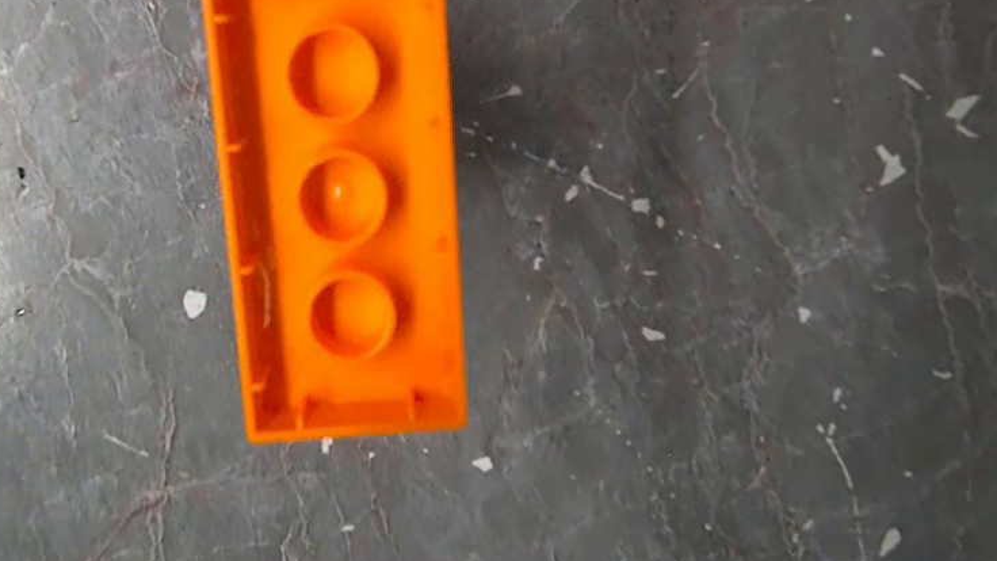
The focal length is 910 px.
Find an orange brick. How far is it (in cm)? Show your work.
Position in the image: (328, 37)
Edges: (224, 199), (454, 180)
Size in pixels = √((454 - 224)² + (199 - 180)²) = 231 px
True size ≈ 3.2 cm
Distance = focal length × true size / size in pixels = 910 × 3.2 / 231 = 12.6 cm
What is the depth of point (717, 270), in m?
0.263
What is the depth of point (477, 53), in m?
0.248
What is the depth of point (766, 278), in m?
0.264
